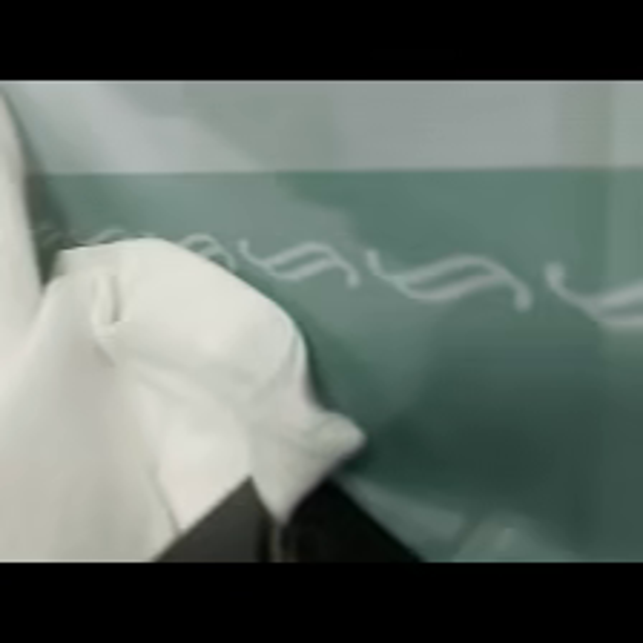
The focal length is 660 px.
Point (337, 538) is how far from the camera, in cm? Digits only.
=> 14.3
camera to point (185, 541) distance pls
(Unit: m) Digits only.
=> 0.139
